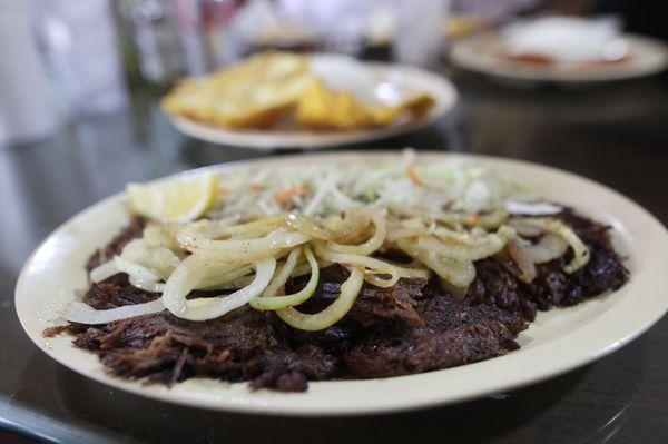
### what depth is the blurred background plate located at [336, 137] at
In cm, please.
66.0

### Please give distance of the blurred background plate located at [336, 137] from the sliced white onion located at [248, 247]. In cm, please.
25.6

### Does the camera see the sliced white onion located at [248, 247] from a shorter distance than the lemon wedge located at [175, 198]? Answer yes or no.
yes

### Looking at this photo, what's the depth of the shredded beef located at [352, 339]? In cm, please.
40.6

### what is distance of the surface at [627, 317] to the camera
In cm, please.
38.5

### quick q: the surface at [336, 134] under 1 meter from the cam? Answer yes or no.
yes

